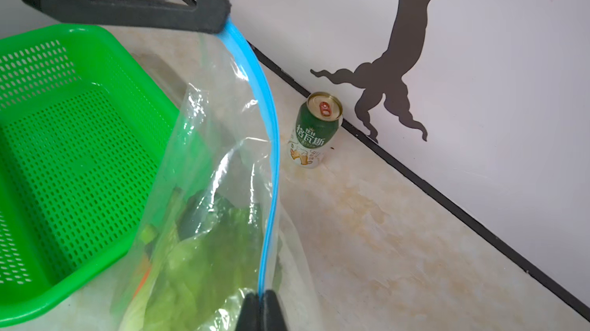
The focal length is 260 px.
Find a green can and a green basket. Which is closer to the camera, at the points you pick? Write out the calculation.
Green can: at (319, 115), depth ≈ 37.3 cm
Green basket: at (33, 120), depth ≈ 43.2 cm
Depths: 37.3 < 43.2
Closer: green can
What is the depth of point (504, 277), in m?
0.401
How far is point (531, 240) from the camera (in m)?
0.428
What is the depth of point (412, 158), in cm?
50.2
